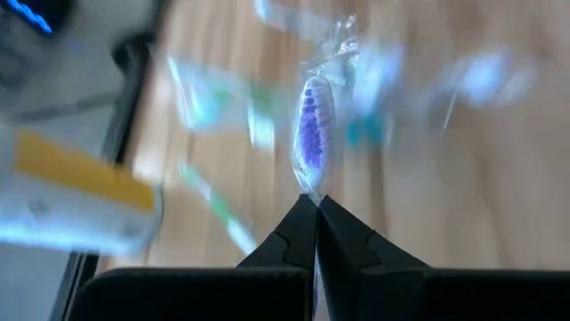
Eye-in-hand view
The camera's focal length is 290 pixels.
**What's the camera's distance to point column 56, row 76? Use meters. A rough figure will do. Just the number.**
2.56

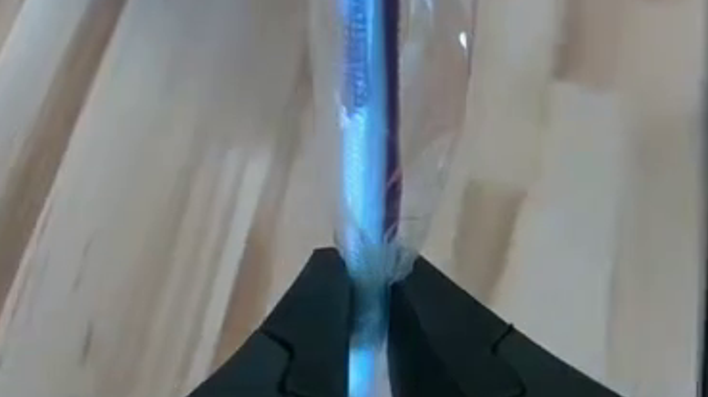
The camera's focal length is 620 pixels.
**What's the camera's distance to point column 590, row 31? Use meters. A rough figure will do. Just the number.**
0.35

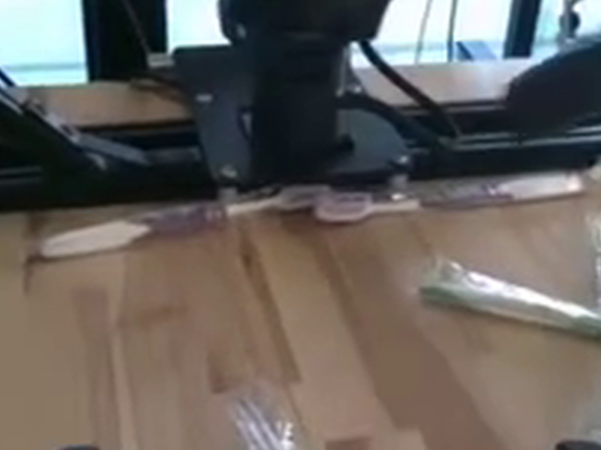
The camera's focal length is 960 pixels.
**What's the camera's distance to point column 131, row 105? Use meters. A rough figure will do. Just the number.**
0.68

